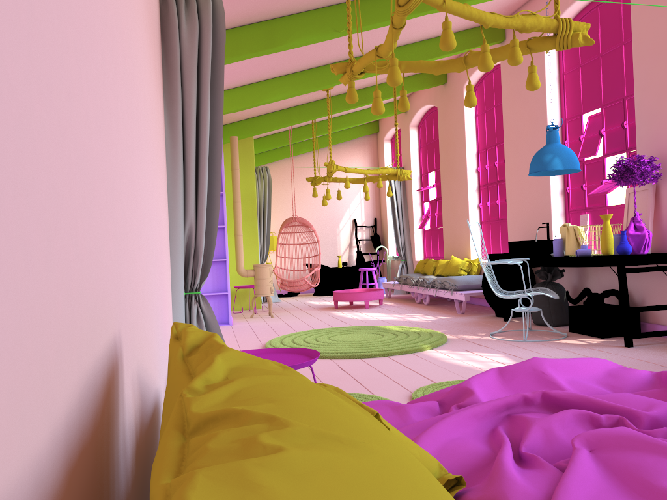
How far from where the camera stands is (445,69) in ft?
14.9

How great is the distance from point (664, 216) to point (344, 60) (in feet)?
14.2

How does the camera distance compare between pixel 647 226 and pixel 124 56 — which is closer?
pixel 124 56

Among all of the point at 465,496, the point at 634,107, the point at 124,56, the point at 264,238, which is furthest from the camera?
the point at 264,238

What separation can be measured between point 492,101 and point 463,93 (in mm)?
666

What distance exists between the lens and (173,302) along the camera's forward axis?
338 centimetres

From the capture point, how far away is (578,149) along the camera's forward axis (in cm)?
704

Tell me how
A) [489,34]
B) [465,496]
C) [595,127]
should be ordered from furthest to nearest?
[489,34], [595,127], [465,496]

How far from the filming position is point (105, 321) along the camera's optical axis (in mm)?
1163

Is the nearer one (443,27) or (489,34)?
(443,27)

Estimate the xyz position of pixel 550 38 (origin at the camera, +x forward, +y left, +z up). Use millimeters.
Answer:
(3967, -1492, 1502)

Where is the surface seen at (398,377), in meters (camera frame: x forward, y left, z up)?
(4.36, -0.49, -0.91)

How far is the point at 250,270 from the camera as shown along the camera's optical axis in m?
8.92

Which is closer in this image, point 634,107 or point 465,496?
point 465,496

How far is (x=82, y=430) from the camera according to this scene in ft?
3.00

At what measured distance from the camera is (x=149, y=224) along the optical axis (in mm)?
2215

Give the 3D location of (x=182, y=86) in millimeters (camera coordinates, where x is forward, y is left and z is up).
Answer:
(3569, 936, 1049)

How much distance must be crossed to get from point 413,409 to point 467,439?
0.32 m

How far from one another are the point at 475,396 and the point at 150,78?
1.96 meters

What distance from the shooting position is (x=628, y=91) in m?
6.18

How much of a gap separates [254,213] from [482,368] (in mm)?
6578

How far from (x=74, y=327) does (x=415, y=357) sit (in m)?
4.41

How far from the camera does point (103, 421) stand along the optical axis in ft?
3.58
